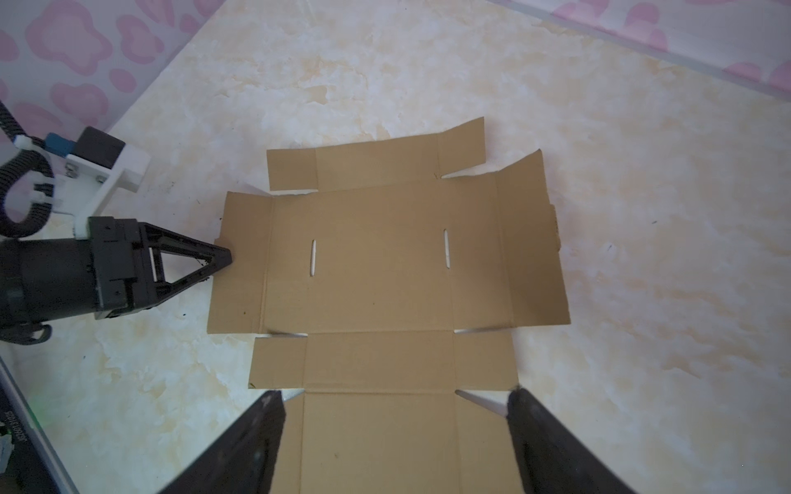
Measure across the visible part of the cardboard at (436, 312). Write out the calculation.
Real span ≈ 28.5 cm
Edges: (269, 334), (565, 296)
Span in pixels = sqrt((565 - 269)^2 + (334 - 296)^2) = 298 px
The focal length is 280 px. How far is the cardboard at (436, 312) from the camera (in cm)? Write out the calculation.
Depth = focal length * real span / span in pixels = 280 * 28.5 / 298 = 26.8 cm
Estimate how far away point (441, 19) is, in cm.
37.1
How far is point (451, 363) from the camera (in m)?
0.259
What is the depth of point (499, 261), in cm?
27.7
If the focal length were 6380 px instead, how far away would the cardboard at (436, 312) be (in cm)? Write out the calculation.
Depth = focal length * real span / span in pixels = 6380 * 28.5 / 298 = 610.2 cm
